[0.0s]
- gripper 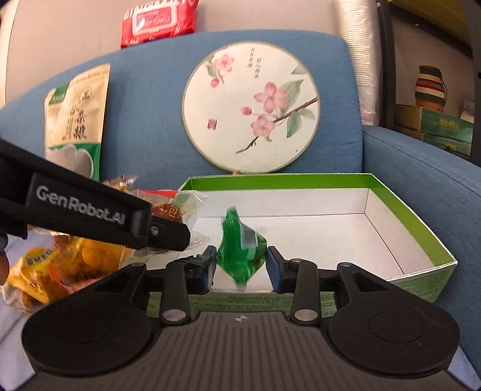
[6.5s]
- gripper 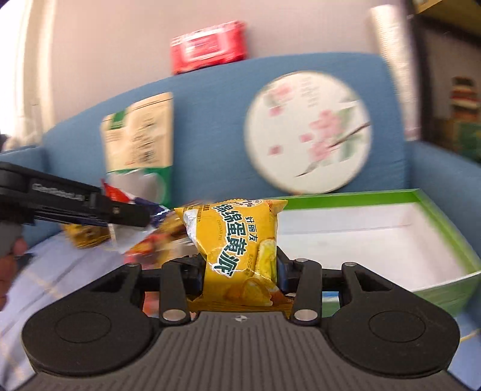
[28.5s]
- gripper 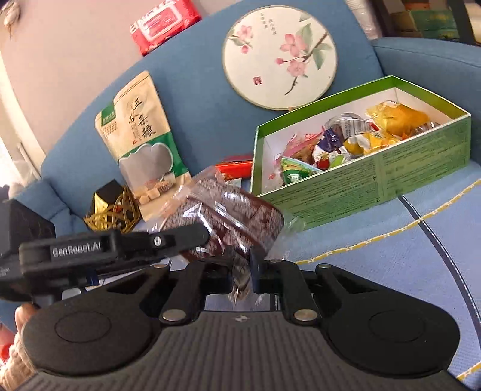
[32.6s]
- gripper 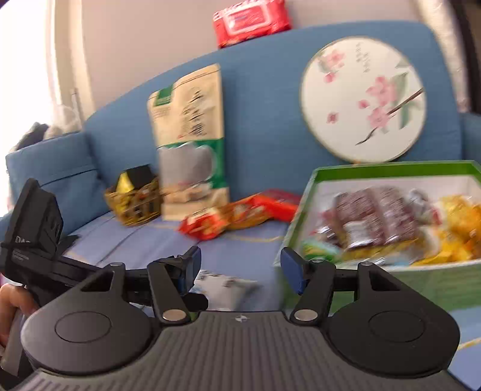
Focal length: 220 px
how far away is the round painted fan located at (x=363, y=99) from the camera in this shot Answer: About 27.9 cm from the camera.
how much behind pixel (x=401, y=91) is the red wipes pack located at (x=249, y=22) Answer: That's about 11.5 cm.
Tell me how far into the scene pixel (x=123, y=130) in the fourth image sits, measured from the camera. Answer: Approximately 55.4 cm.
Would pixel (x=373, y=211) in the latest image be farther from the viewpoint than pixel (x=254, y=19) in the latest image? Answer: No
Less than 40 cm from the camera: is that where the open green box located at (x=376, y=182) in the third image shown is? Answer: Yes
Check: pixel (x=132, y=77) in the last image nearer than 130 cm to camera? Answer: Yes
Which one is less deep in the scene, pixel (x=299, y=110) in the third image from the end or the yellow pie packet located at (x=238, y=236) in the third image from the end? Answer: The yellow pie packet located at (x=238, y=236) in the third image from the end sits closer.
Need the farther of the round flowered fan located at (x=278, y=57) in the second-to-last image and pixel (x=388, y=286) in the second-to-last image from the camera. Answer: It would be the round flowered fan located at (x=278, y=57) in the second-to-last image.
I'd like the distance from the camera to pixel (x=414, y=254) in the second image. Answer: About 24.8 cm from the camera.
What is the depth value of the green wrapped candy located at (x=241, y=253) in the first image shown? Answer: The green wrapped candy located at (x=241, y=253) in the first image shown sits about 12.5 cm away.
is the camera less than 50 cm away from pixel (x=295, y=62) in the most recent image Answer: Yes
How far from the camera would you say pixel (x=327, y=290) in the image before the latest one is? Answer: About 7.2 cm from the camera.
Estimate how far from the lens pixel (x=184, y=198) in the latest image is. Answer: Roughly 40.4 cm.
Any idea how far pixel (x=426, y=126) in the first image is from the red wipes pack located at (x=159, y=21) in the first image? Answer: It's about 55.3 cm.
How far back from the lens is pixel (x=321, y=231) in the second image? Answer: Looks like 35.5 cm.
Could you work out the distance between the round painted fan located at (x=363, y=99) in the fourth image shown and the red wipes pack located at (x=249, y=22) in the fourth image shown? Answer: Estimated: 28.2 cm.
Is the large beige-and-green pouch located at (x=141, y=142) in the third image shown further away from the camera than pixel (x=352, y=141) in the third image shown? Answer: Yes
